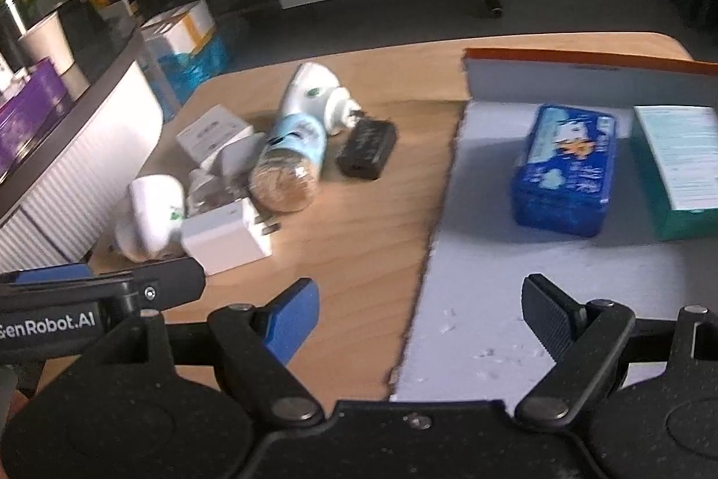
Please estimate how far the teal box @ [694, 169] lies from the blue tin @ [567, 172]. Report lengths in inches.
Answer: They're about 3.2 in apart.
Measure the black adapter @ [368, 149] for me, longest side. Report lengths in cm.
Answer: I make the black adapter @ [368, 149] about 5.0 cm.
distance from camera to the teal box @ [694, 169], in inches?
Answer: That's 8.6 in.
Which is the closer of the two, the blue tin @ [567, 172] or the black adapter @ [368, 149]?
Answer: The closer one is the blue tin.
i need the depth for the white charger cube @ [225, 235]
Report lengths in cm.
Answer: I'd estimate 23.6 cm.
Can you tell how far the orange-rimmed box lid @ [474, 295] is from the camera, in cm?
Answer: Its depth is about 22.1 cm.
